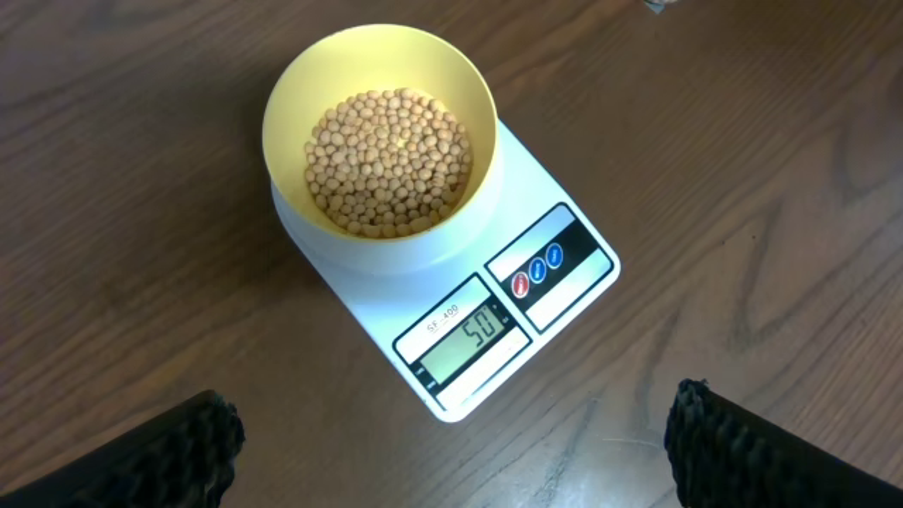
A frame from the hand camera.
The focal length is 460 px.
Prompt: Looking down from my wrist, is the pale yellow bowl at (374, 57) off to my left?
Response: Yes.

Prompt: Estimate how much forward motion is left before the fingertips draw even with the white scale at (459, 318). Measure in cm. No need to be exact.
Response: 16 cm.

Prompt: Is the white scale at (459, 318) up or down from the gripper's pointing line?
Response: Down.

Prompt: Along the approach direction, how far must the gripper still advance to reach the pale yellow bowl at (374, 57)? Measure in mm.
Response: 211 mm.

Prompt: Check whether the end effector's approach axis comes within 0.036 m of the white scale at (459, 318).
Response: No.

